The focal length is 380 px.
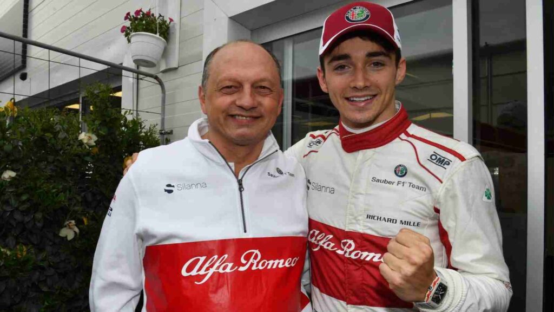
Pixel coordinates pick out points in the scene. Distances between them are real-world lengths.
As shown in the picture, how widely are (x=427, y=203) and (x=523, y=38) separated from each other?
118cm

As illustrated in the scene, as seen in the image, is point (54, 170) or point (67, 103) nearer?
point (54, 170)

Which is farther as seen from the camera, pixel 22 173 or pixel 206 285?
pixel 22 173

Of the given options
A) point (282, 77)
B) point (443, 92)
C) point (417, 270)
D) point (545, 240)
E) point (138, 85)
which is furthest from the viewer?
point (138, 85)

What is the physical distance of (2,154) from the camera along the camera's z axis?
207 centimetres

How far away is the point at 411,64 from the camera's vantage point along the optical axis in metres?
2.29

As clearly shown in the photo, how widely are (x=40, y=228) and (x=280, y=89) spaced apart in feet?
5.61

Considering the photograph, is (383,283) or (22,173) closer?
(383,283)

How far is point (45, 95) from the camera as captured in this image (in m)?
5.97

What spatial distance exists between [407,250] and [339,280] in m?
0.38

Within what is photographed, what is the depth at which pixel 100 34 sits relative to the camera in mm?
4566

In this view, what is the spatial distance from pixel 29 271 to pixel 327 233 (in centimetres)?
176

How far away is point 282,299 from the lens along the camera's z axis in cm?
119

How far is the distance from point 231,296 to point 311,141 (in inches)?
29.8

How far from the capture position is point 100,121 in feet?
8.32

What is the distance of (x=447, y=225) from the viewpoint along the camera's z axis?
1.10 m

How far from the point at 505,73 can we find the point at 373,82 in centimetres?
99

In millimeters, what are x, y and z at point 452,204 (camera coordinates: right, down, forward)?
(503, 139, 1092)

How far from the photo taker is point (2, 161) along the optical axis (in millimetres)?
2068

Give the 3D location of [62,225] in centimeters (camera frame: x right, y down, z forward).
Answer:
(-127, 41, 225)

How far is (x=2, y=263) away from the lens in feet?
6.44

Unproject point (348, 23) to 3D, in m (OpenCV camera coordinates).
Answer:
(0.24, -0.46, 1.31)

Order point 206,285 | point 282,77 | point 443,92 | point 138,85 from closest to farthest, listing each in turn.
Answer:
point 206,285, point 443,92, point 282,77, point 138,85
